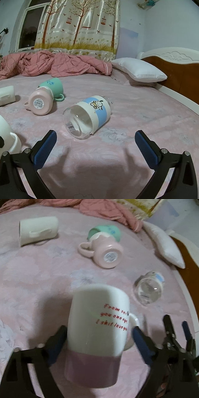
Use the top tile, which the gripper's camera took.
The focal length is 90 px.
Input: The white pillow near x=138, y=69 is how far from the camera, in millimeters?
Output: 697
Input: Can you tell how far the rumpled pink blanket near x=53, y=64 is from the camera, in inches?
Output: 34.8
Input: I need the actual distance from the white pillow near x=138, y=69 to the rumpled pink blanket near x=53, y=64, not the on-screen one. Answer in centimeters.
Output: 85.1
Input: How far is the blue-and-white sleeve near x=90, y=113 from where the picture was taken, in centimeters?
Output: 18.7
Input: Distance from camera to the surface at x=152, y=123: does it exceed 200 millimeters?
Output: yes
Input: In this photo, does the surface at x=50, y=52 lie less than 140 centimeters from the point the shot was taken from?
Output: yes
